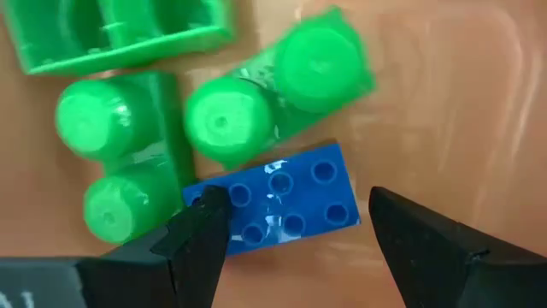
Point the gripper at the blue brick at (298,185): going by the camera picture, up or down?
up
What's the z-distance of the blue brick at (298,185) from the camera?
0.094m
